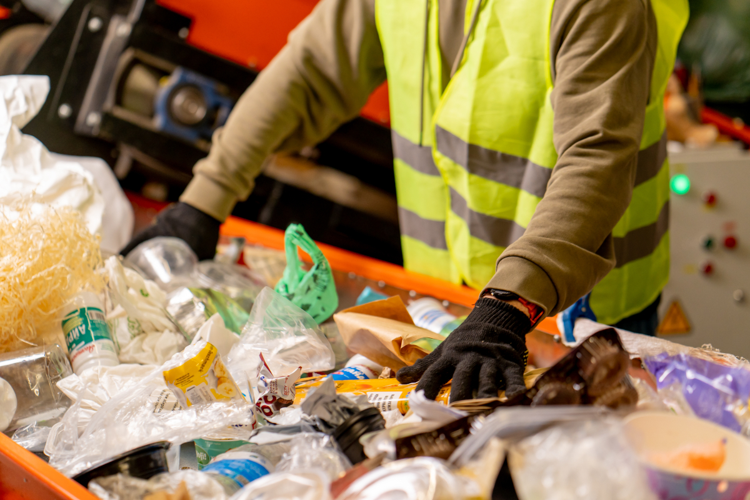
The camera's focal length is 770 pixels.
How much distance separates the camera from the brown paper bag at pixel (382,333)? Answer: 93.7 cm
What's the range from the camera to the white plastic bag at pixel (280,339)? Answer: 93.1 cm
Is the distance from the camera to the point at (588,151) smaller than the distance from the camera to the black glove at pixel (477,355)? Reply YES or NO. Answer: NO
quick q: the crumpled plastic bag at pixel (135,425) under 30 cm from the cam? Reply YES or NO. Answer: NO
Distance from camera: which is greater, the green plastic bag at pixel (307,281) or the yellow food packaging at pixel (393,391)? Answer: the green plastic bag
Give me the depth of the point at (78,279). Answer: 104.7 cm
Who's closer to the camera, the point at (159,327) or the point at (483,319)? Answer: the point at (483,319)
